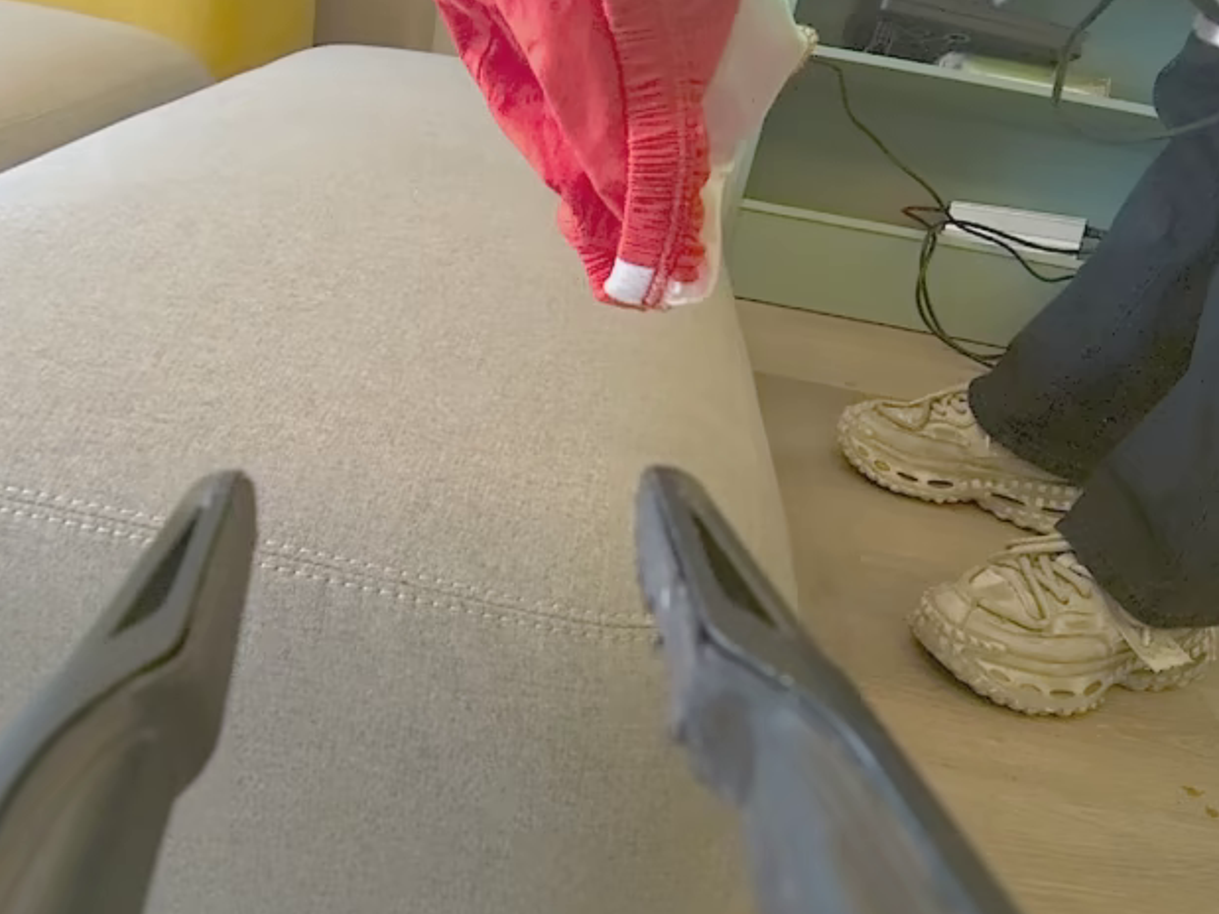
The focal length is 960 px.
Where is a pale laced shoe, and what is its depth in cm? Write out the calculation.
Location: (1021, 627)
Opposite edges: (1018, 710), (1096, 582)
Apparent size = √((1096 − 1018)² + (710 − 582)²) = 150 px
Real size ≈ 13.2 cm
Distance from the camera = focal length × real size / apparent size = 960 × 13.2 / 150 = 84.5 cm
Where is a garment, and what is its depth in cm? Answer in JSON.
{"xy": [1196, 381], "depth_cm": 76.5}
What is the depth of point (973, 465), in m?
1.11
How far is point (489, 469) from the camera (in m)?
0.41
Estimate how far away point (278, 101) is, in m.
0.88
